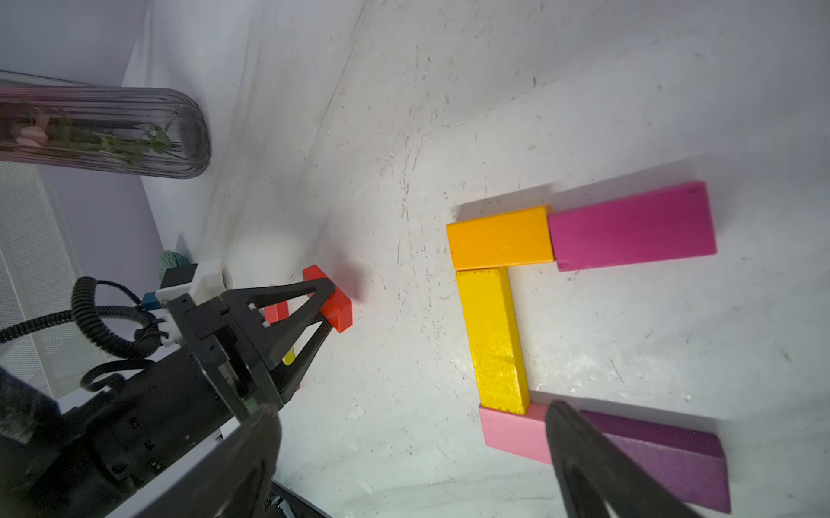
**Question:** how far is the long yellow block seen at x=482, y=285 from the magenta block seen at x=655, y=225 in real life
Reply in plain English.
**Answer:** distance from the magenta block seen at x=655, y=225 to the long yellow block seen at x=482, y=285 is roughly 88 millimetres

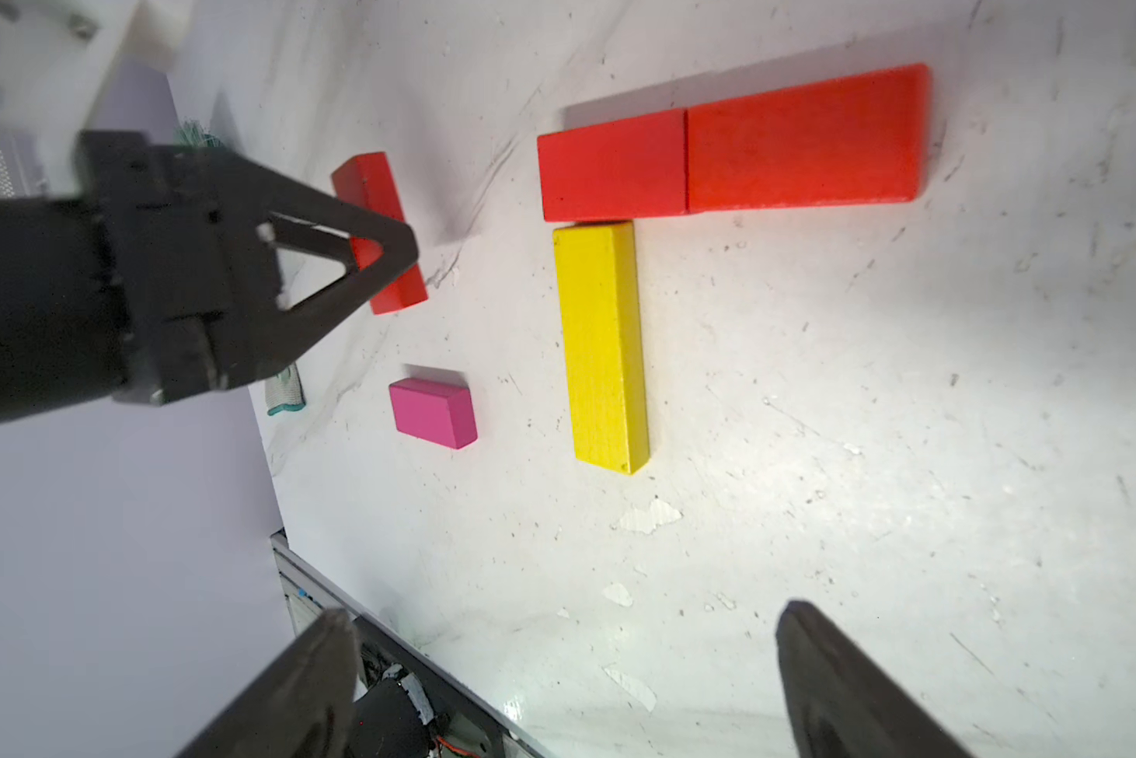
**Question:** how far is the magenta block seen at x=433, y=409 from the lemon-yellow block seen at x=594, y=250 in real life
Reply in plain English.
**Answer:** distance from the lemon-yellow block seen at x=594, y=250 to the magenta block seen at x=433, y=409 is roughly 143 millimetres

